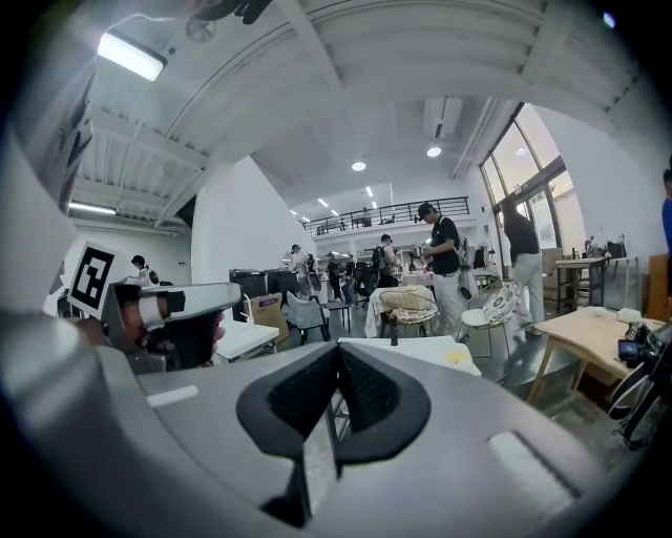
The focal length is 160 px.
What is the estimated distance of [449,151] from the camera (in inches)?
181.20

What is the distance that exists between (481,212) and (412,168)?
11.154ft

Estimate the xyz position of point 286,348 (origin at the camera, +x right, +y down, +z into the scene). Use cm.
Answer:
(-69.8, 111.6, 187.9)

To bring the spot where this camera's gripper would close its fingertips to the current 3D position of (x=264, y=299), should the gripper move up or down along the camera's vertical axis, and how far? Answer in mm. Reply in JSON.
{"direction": "down", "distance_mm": 419}

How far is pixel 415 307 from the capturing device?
1.458m

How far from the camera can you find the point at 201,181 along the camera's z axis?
170.4 cm

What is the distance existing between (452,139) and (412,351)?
22.633 ft

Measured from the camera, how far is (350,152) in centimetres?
553.2

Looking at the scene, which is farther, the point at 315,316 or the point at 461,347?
the point at 315,316

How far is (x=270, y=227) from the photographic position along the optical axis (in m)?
3.352

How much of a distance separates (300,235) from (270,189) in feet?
5.351

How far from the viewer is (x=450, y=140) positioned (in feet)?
13.345

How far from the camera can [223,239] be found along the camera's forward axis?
1513mm

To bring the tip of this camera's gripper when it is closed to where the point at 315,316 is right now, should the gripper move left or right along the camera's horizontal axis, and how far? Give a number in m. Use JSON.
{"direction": "left", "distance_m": 0.250}

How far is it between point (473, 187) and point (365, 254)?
536.4 centimetres

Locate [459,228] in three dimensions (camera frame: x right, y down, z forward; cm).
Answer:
(491.5, -144.1, 546.0)

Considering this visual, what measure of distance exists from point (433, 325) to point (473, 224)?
615.4 centimetres

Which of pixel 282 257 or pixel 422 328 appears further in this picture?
pixel 282 257

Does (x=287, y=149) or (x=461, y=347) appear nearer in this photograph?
(x=461, y=347)

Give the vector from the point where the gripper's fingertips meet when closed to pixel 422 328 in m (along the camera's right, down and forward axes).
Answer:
(0.912, 0.646, 1.417)

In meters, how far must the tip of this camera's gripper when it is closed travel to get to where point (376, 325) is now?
1.636

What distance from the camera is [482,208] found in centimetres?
434.9

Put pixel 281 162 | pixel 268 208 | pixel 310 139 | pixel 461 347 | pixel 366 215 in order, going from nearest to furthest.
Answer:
pixel 461 347
pixel 268 208
pixel 310 139
pixel 281 162
pixel 366 215

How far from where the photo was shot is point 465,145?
380.3 cm

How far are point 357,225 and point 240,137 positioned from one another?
6.460 metres

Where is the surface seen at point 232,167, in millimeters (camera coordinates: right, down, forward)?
(-1347, -1219, 1592)

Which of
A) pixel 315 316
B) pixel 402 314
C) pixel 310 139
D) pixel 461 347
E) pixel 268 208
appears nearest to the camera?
pixel 461 347
